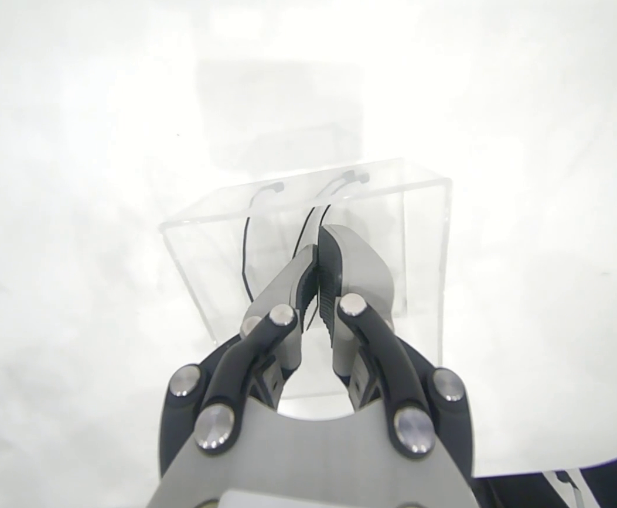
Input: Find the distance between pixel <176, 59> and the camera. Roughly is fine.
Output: 10 cm
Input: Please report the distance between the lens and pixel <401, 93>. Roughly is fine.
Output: 10 cm
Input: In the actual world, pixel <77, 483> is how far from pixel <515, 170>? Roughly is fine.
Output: 45 cm
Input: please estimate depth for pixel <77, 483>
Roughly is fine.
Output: 28 cm
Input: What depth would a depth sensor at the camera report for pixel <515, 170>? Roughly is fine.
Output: 11 cm
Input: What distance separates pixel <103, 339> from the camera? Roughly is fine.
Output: 17 cm
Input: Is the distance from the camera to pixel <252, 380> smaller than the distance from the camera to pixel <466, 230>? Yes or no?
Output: yes
